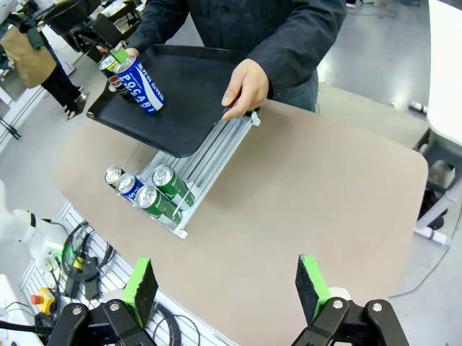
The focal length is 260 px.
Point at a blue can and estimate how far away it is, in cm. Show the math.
Pixel: (127, 187)
Endpoints: (122, 196), (136, 177)
Size in pixels = √((136 − 122)² + (196 − 177)²) = 24 px
Physical size ≈ 5.1 cm
Depth = focal length × physical size / size in pixels = 260 × 5.1 / 24 = 55.2 cm
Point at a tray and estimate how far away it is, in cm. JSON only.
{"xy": [191, 76], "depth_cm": 57.1}
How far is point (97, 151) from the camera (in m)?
0.845
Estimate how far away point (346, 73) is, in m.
1.935
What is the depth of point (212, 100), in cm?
50.7
